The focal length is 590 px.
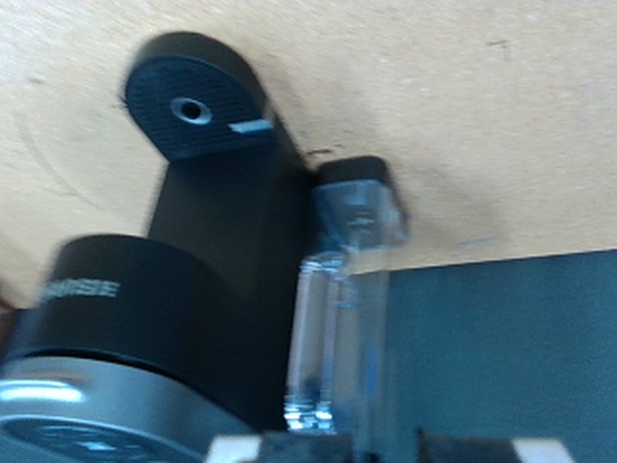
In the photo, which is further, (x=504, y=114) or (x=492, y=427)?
(x=492, y=427)

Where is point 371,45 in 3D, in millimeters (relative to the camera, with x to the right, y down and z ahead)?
(42, -146, 467)

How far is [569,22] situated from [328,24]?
0.18 m

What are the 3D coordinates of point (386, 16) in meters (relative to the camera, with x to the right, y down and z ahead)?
(0.051, -0.160, 0.444)

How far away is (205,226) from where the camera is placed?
494mm

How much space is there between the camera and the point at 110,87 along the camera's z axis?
0.54 meters

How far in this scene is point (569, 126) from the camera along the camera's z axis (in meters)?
0.52

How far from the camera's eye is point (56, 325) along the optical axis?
0.34 meters

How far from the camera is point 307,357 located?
1.389 feet

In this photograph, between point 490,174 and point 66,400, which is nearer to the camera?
point 66,400

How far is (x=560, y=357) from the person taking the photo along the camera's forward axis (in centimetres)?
62.2

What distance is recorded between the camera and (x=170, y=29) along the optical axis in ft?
1.56

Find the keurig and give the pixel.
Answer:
(184, 251)

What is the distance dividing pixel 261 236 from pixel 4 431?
0.710ft

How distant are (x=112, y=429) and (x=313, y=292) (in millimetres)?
182

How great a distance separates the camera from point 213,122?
51.5 centimetres

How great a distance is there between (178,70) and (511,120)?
0.28 meters

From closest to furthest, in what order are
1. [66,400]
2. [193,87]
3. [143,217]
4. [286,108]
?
[66,400] < [193,87] < [286,108] < [143,217]
